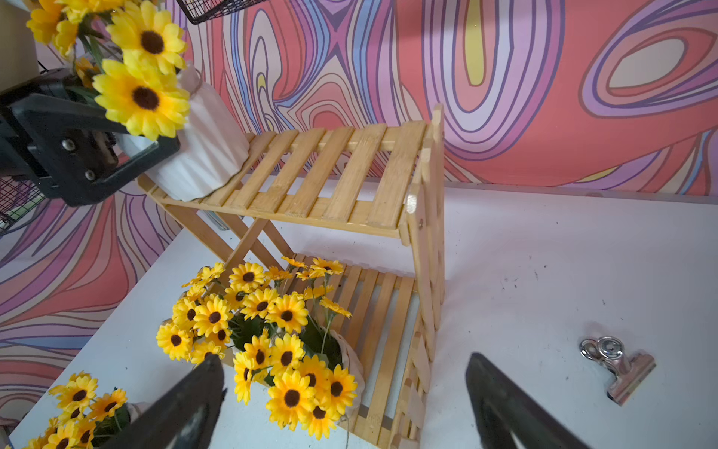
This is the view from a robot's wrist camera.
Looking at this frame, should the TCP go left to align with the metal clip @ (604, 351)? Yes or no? no
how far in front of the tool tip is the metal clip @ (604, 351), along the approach Roughly 140 mm.
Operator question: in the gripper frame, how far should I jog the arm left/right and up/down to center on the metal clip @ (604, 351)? Right by 298 mm and down by 166 mm.
